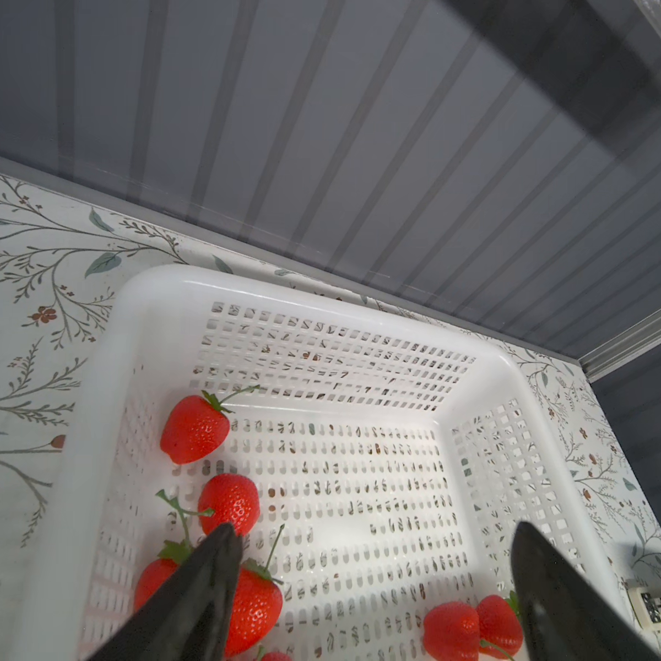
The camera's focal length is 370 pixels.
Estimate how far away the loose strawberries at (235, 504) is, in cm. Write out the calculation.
Physical size: about 3.8 cm
Endpoints: (198, 502), (259, 506)
Apparent size = sqrt((259 - 198)^2 + (506 - 502)^2) = 61 px
Distance from the camera = focal length * physical size / apparent size = 370 * 3.8 / 61 = 23.0 cm
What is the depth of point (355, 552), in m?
0.294
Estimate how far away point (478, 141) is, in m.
0.384
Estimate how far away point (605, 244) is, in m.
0.525
